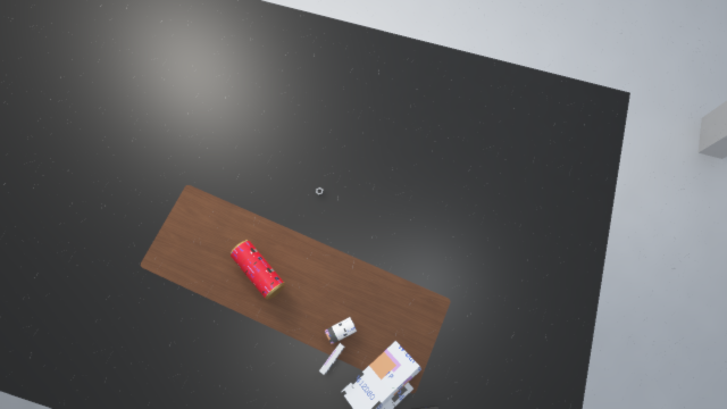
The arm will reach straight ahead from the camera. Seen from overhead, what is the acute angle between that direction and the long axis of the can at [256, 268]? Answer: 41 degrees
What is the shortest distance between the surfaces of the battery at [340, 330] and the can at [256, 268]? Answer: 131 millimetres
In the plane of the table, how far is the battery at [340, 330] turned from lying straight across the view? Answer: 27 degrees
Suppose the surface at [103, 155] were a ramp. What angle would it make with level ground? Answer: 0 degrees
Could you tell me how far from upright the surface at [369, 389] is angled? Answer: 53 degrees
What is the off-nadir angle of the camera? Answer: 17 degrees
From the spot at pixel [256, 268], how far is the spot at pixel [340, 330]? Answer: 224 millimetres
